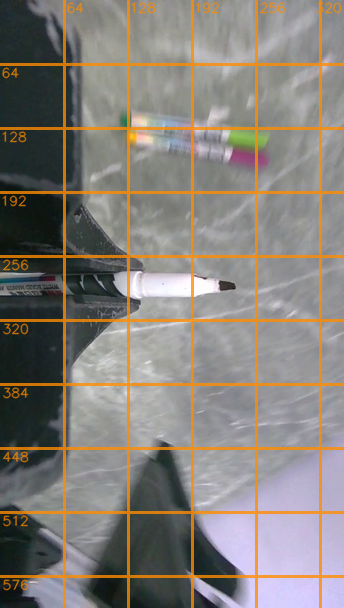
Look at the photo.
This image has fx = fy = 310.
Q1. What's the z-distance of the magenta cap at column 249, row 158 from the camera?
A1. About 302mm.

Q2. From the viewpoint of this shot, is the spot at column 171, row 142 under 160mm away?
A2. no

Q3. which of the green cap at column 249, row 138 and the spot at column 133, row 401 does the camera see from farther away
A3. The farther one is the spot at column 133, row 401.

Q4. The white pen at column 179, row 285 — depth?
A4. Approximately 106mm.

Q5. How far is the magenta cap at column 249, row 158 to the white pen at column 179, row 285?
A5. Estimated: 250mm.

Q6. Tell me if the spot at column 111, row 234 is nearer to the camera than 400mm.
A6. yes

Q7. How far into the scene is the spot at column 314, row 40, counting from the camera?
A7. 283mm, roughly.

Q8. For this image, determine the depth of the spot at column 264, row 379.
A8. The spot at column 264, row 379 sits about 460mm away.

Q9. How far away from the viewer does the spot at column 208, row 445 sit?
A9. Roughly 485mm from the viewpoint.

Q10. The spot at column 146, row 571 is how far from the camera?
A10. Maybe 187mm.

